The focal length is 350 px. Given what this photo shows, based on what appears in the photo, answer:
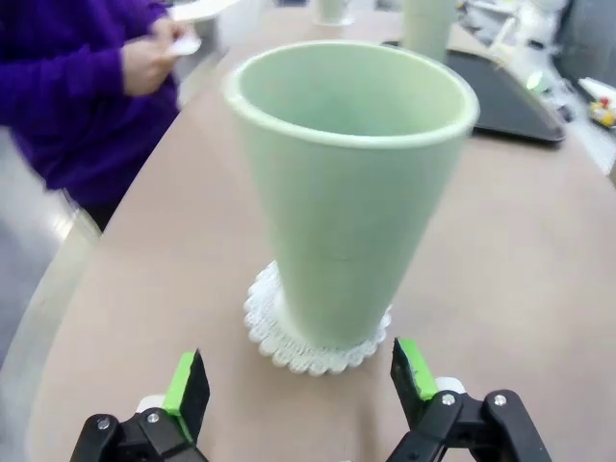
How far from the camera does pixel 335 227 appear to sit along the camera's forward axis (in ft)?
0.358

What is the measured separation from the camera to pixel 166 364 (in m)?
0.194

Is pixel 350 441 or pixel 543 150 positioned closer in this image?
pixel 350 441

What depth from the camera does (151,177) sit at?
31.9cm

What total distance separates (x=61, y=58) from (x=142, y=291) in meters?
0.372

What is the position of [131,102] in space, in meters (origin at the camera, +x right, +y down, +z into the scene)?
(-0.270, -0.216, 0.483)

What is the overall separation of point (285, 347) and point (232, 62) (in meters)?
0.505

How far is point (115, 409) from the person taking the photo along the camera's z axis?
0.172 m

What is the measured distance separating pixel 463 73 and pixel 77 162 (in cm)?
66.2

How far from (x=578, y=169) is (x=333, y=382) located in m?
0.407

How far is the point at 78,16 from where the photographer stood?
1.153ft

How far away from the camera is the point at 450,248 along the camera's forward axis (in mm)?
254

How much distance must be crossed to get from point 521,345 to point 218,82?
1.620 feet

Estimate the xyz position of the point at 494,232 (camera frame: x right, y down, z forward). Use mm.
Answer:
(164, -5, 266)

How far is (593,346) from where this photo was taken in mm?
190

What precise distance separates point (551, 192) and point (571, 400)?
0.228m

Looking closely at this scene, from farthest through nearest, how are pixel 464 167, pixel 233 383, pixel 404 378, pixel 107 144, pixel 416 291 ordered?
pixel 107 144, pixel 464 167, pixel 416 291, pixel 233 383, pixel 404 378

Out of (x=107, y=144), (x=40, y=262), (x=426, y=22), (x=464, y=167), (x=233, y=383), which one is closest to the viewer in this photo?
(x=233, y=383)

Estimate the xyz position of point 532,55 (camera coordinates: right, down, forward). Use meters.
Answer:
(0.593, -0.469, 0.667)

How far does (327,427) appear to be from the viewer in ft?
0.560

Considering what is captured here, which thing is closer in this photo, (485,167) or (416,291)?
(416,291)

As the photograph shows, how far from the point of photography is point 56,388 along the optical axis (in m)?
0.175
